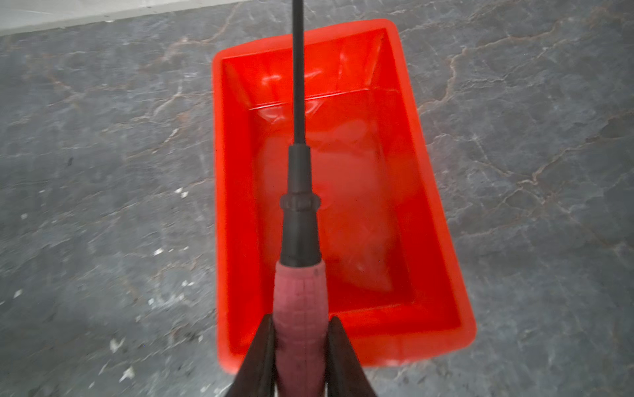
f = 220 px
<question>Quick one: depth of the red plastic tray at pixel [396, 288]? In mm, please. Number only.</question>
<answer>169</answer>
